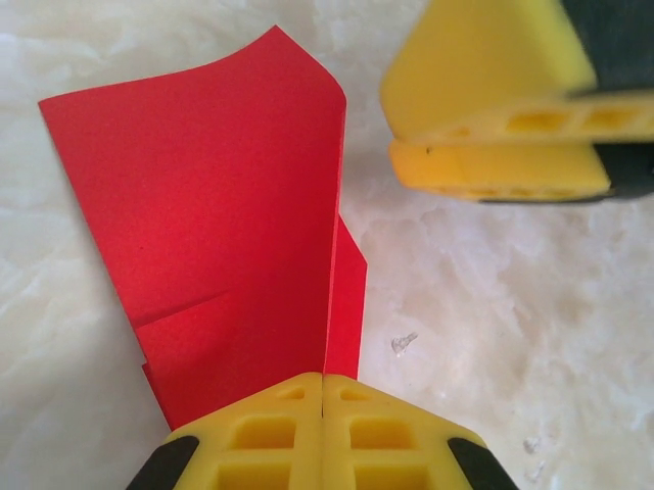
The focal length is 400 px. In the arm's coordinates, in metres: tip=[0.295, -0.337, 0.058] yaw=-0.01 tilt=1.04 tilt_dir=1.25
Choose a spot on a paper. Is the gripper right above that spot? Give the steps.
Paper: pixel (235, 235)
Going straight down, the gripper lands at: (260, 414)
Offset right in the picture ~ -0.017 m
Offset up in the picture ~ 0.059 m
Picture right, in the arm's axes = (cos(yaw), sin(yaw)) = (cos(-0.01), sin(-0.01)) = (1.000, -0.010)
Picture up, in the arm's axes = (-sin(yaw), cos(yaw)) = (0.010, 1.000)
Move = offset right * picture right + offset up * picture up = -0.017 * (1.000, -0.010) + 0.059 * (0.010, 1.000) = (-0.016, 0.059) m
New position = tip + move = (0.295, -0.337) + (-0.016, 0.059) = (0.279, -0.278) m
Distance to move = sqrt((-0.016)**2 + 0.059**2) = 0.061 m
Lined up (within 0.02 m)? 0.061 >= 0.02, so no
